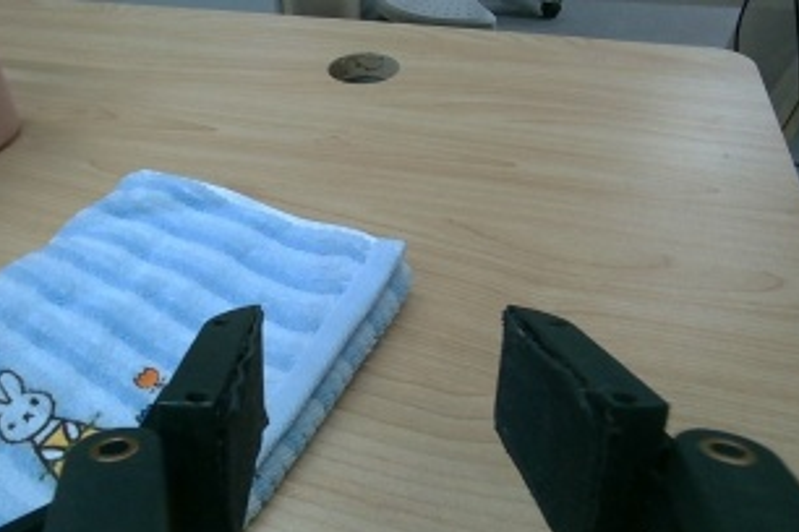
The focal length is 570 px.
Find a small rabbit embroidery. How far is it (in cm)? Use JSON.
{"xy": [24, 410], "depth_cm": 19.0}
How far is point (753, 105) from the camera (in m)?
0.33
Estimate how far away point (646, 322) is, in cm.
22.1
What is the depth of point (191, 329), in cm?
21.4
